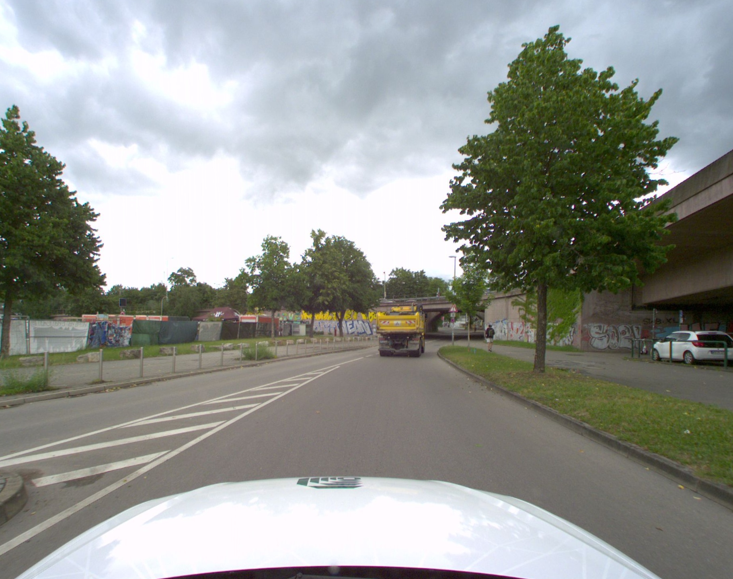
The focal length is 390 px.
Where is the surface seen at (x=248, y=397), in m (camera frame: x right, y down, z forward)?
(-2.77, 2.47, 8.60)

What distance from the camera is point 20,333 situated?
1767 cm

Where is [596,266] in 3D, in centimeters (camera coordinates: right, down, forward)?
(542, -47, 1015)

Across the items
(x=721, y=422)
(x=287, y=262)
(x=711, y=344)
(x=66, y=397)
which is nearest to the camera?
(x=721, y=422)

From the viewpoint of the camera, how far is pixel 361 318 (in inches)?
2572

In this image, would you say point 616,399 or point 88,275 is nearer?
point 616,399

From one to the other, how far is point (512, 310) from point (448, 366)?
29553 millimetres

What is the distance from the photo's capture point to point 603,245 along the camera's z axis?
36.1ft

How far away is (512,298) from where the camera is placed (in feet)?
147

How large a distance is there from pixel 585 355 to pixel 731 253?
801cm

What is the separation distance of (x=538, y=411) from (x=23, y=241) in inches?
691

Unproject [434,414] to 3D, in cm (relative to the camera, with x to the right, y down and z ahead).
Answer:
(122, 231, 726)

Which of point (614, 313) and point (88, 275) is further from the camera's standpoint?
point (614, 313)

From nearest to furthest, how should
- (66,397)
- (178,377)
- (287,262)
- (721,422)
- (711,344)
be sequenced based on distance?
1. (721,422)
2. (66,397)
3. (178,377)
4. (711,344)
5. (287,262)

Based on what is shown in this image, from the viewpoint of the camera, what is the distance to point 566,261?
10382 millimetres

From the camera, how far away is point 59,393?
8.01 m

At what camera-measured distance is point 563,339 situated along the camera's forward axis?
33558 millimetres

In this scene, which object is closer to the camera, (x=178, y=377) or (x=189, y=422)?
(x=189, y=422)

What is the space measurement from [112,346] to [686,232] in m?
31.8

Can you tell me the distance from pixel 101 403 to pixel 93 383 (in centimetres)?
251

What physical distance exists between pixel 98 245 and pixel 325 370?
11483mm

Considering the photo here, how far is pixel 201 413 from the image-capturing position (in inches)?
265

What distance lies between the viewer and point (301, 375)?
13.4m
